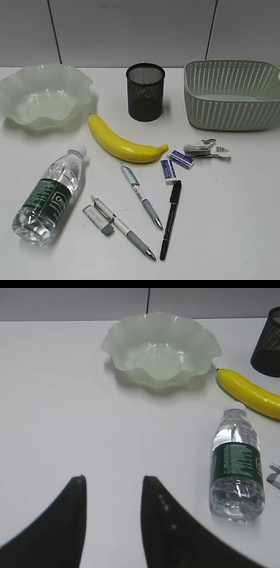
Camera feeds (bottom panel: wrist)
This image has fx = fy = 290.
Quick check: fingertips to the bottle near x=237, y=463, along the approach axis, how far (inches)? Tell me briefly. I'd say 7.8 in.
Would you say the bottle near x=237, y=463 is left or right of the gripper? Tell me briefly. For the bottle near x=237, y=463, it's right.
